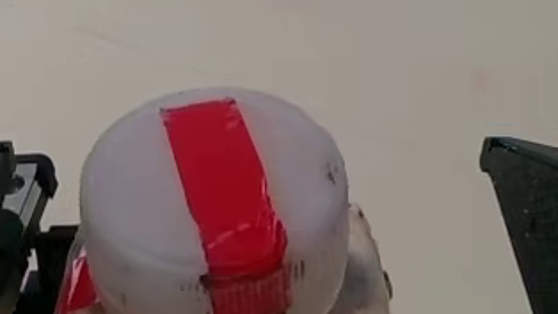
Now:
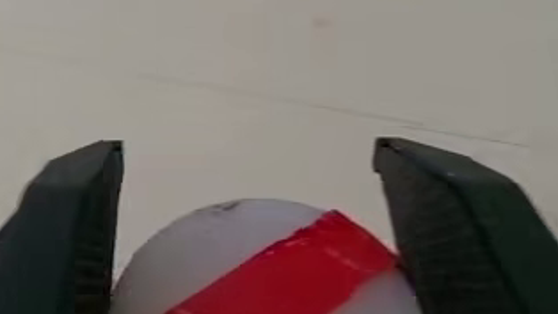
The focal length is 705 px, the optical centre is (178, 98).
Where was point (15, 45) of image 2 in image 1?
[169, 55]
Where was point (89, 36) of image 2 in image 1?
[241, 58]
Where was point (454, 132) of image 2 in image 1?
out of view
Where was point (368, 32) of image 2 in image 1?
[537, 102]
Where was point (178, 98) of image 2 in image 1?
hidden
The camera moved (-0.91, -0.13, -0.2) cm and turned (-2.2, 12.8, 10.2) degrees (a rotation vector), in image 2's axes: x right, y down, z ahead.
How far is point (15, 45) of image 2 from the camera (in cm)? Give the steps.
Same point in image 1: (169, 55)
Lens distortion: small
With the camera's turn undone = (169, 55) rotated by (2.2, -12.8, -10.2) degrees = (-1, 43)
Parallax in x = -1 - 15 = -16 px
Pixels from centre = -1 - 178 = -179 px
Depth = (focal length * move right - pixels from centre * move ahead) / parallax = (705 * (-0.91) - (-179) * (-0.2)) / (-16) = (-641.55 - 35.8) / (-16) = -677.35 / (-16) = 42.3 cm
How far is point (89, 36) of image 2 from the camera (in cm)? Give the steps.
Same point in image 1: (241, 58)
Lens distortion: small
With the camera's turn undone = (241, 58) rotated by (2.2, -12.8, -10.2) degrees = (73, 34)
Parallax in x = 73 - 89 = -16 px
Pixels from centre = 73 - 178 = -105 px
Depth = (focal length * move right - pixels from centre * move ahead) / parallax = (705 * (-0.91) - (-105) * (-0.2)) / (-16) = (-641.55 - 21) / (-16) = -662.55 / (-16) = 41.4 cm
